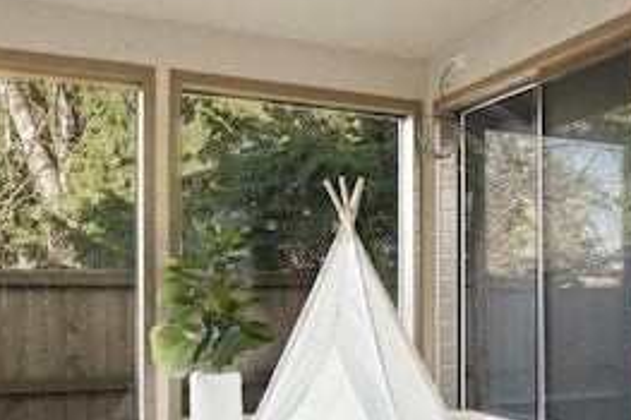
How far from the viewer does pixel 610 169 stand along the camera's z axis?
3.31 m

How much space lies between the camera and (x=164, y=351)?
3339 millimetres

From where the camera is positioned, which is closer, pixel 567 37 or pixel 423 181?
pixel 567 37

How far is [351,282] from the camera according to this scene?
9.37 feet

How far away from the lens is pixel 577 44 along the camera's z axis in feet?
11.1

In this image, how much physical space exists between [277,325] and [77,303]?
101 cm

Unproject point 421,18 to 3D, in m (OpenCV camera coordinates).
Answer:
(0.47, -0.84, 3.81)

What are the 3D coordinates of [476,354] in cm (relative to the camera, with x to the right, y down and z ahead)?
(81, 74, 407)

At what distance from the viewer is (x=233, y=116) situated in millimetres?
4009

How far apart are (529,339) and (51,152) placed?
232 cm

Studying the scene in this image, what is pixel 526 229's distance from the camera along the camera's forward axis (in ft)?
12.3

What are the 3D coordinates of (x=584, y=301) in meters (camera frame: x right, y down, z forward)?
(1.11, 0.39, 3.37)

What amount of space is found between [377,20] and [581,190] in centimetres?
119

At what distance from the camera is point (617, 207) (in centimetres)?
326

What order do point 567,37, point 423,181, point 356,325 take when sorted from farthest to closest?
point 423,181 → point 567,37 → point 356,325

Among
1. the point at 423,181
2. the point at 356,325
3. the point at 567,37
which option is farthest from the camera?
the point at 423,181

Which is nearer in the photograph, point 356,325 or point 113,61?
point 356,325

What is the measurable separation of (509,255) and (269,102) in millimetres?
1379

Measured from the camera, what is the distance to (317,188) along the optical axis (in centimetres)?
423

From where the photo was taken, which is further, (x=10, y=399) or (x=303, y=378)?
(x=10, y=399)

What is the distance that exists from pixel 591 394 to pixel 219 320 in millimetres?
1562

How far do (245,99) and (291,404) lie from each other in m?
1.77

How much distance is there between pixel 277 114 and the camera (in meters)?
4.12
